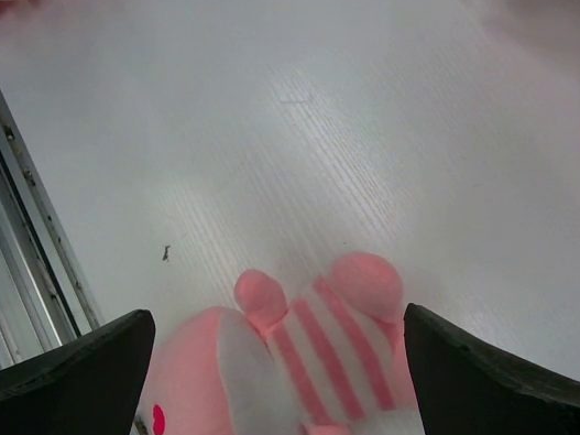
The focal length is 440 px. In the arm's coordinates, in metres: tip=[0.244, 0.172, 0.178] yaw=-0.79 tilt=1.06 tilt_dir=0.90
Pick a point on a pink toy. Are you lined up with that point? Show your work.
Pink toy: at (258, 383)
Where the gripper would land, going straight down: (318, 324)
Error right in the image ≈ -0.032 m
Error up in the image ≈ -0.031 m
Image right, in the arm's axes = (cos(yaw), sin(yaw)) = (cos(-0.79), sin(-0.79)) = (0.704, -0.710)
Image up, in the arm's axes = (-sin(yaw), cos(yaw)) = (0.710, 0.704)
Move = error right × image right + error up × image up = -0.032 × (0.704, -0.710) + (-0.031) × (0.710, 0.704) = (-0.045, 0.001) m
Target = tip + move = (0.244, 0.172) + (-0.045, 0.001) = (0.199, 0.173) m
Length of the move = √((-0.045)² + 0.001²) = 0.045 m
Lined up (within 0.02 m)? 0.045 ≥ 0.02, so no
